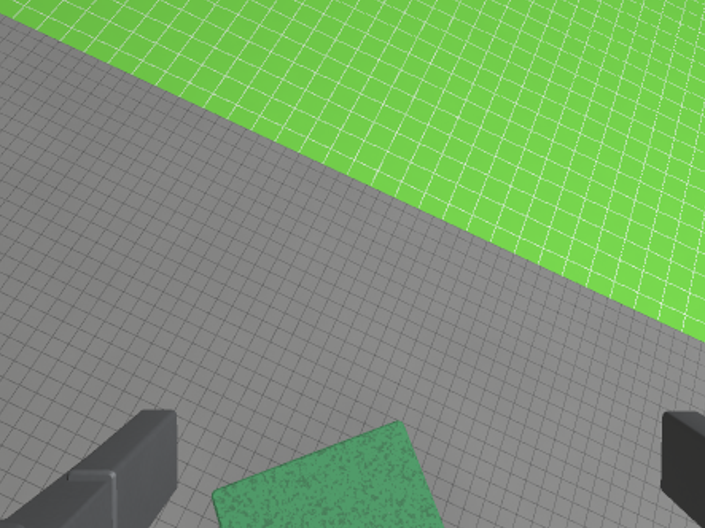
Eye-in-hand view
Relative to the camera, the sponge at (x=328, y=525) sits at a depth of 0.325 metres.
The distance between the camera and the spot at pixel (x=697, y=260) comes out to 1.204 metres.
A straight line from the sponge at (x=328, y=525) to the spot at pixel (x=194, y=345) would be 0.125 metres long.
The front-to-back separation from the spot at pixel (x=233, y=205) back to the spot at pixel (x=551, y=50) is 0.925 metres.
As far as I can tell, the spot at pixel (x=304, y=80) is 1.207 metres from the camera.
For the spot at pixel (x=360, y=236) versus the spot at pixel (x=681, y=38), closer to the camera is the spot at pixel (x=360, y=236).
